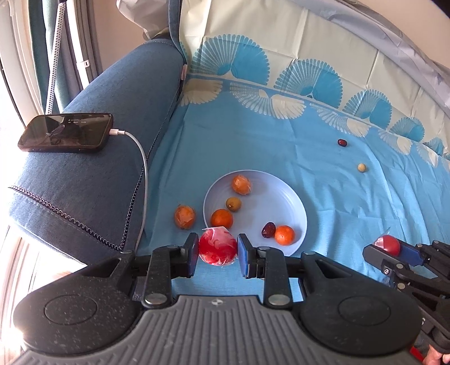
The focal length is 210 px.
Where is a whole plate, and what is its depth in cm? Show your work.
Pixel: (272, 200)
Edges: (209, 188), (306, 229)
Size in pixels = √((306 − 209)² + (229 − 188)²) = 105 px
Physical size ≈ 19.8 cm
Depth = focal length × physical size ÷ size in pixels = 210 × 19.8 ÷ 105 = 39.6 cm
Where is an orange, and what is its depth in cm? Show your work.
Pixel: (221, 218)
Edges: (211, 216), (233, 219)
Size in pixels = √((233 − 211)² + (219 − 216)²) = 22 px
Physical size ≈ 3.8 cm
Depth = focal length × physical size ÷ size in pixels = 210 × 3.8 ÷ 22 = 36.3 cm
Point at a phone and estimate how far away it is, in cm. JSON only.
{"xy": [77, 132], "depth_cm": 24.3}
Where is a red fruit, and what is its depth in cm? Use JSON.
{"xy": [218, 247], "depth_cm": 13.5}
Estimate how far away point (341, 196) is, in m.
0.447
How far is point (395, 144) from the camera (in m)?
0.635
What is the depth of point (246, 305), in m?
0.058
